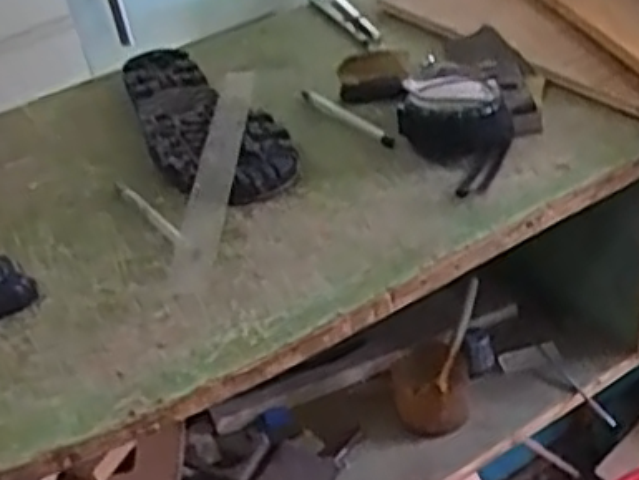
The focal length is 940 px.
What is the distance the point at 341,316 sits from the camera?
1.971 ft

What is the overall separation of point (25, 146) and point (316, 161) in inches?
10.30

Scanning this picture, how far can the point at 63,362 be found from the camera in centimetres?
59.7

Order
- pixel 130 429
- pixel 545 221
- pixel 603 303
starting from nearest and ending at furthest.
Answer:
pixel 130 429
pixel 545 221
pixel 603 303

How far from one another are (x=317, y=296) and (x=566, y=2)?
450mm

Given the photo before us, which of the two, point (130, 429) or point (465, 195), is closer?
point (130, 429)

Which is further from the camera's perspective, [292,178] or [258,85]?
[258,85]

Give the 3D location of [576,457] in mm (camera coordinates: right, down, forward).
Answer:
(471, 398, 1661)

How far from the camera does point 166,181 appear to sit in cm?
76.5

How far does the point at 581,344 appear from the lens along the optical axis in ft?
2.950

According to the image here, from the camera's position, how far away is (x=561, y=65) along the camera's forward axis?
814 millimetres

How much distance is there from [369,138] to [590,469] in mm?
1091

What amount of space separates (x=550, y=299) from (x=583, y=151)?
0.694ft

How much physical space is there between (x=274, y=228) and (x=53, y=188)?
0.657 feet

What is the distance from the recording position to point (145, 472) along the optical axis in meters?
0.787

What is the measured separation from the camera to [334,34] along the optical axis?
97.6 cm

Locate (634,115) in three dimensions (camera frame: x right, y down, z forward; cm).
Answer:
(25.6, -10.1, 74.6)

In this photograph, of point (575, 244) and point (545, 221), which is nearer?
point (545, 221)

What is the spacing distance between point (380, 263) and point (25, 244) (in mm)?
267

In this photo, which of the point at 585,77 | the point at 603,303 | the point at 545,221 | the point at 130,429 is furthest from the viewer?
the point at 603,303

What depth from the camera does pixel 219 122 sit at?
0.783 metres

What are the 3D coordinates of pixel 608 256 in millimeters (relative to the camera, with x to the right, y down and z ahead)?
(273, 15, 864)

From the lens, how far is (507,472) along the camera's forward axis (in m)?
1.683
